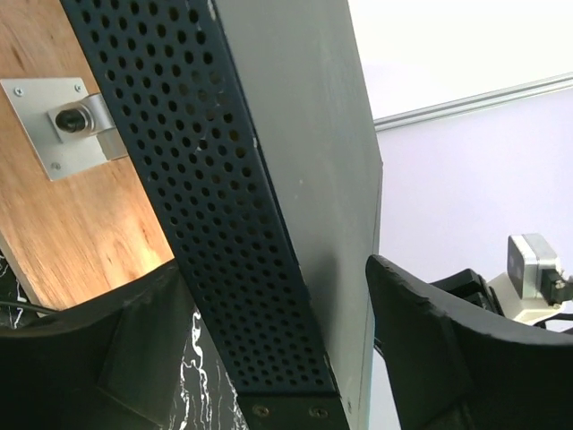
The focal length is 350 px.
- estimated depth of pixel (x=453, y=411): 0.076 m.
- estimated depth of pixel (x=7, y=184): 0.312 m.
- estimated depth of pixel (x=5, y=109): 0.321 m.
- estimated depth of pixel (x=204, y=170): 0.099 m.
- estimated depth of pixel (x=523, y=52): 0.850 m.
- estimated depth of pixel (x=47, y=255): 0.336 m.
